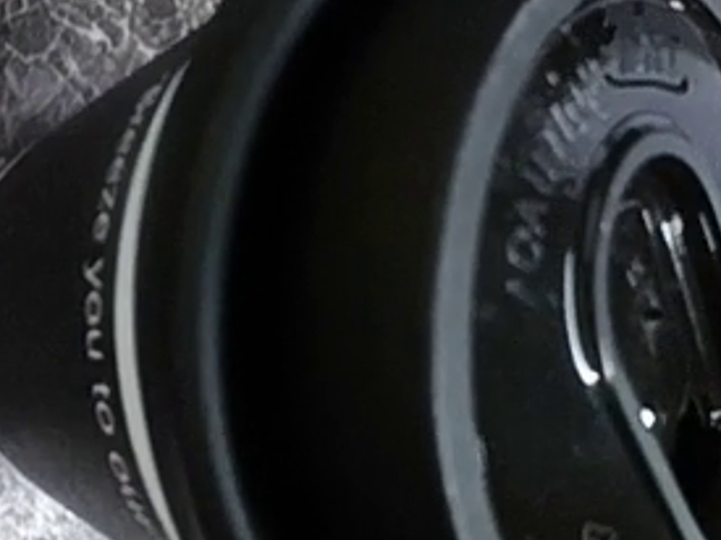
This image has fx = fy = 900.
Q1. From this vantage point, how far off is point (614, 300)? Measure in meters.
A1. Maybe 0.074m.

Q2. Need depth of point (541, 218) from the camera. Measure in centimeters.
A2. Roughly 6.7cm.

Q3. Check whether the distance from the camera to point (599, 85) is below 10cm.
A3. Yes

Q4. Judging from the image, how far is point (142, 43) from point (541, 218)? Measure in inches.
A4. Straight line: 5.4in.

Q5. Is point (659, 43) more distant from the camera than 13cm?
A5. No

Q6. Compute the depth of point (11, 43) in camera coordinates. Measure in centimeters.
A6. I'd say 16.1cm.

